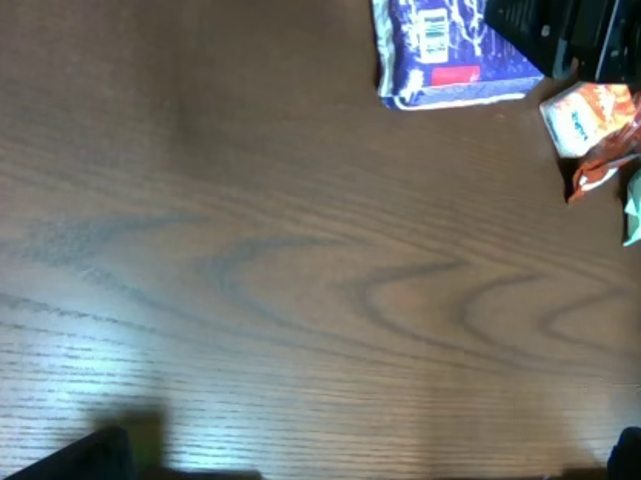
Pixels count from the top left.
EE-frame vertical error the purple packet located at (452, 66): up by 52 millimeters
the purple packet located at (452, 66) range from camera: 347 millimeters
